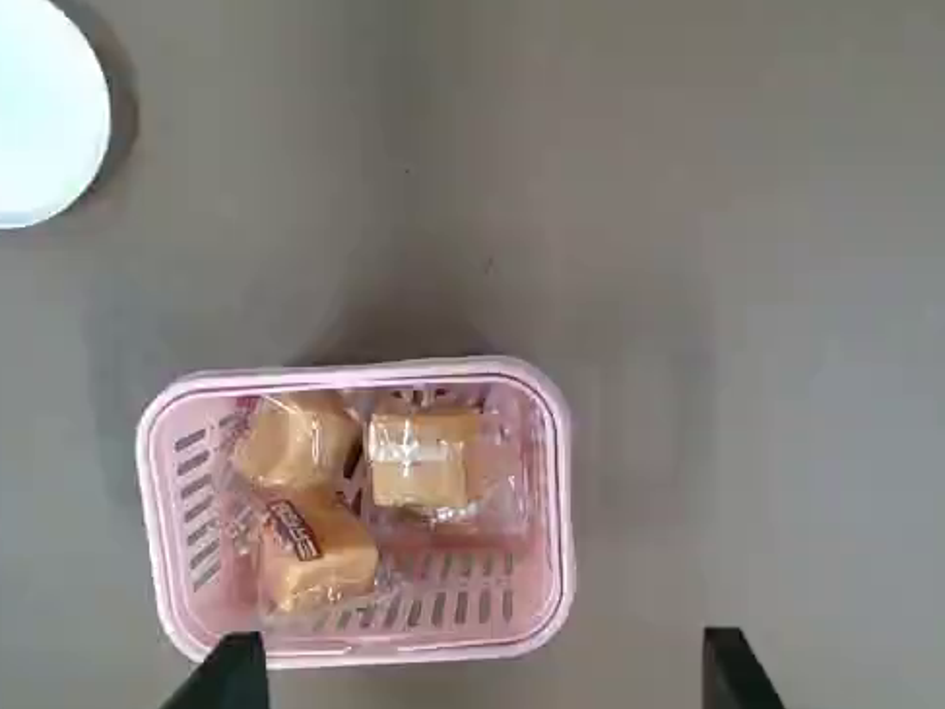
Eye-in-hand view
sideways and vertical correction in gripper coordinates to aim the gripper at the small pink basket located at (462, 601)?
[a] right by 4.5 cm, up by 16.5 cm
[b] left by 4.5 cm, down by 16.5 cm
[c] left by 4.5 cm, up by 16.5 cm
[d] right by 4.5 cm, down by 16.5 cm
[b] left by 4.5 cm, down by 16.5 cm
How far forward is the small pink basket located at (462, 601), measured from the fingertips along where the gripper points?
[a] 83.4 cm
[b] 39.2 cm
[b] 39.2 cm
